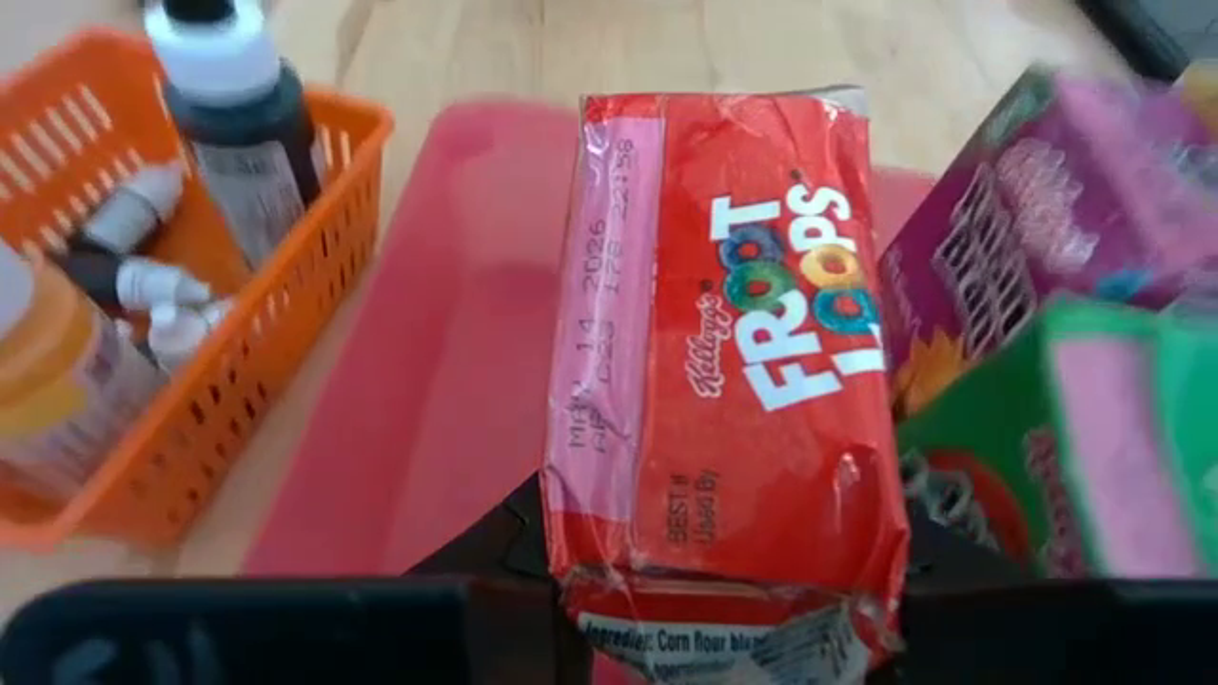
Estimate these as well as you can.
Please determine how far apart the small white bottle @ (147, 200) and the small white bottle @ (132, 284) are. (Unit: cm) Roughly 4.0 cm in a straight line.
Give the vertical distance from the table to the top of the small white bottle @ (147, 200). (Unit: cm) Its top is 2.1 cm up.
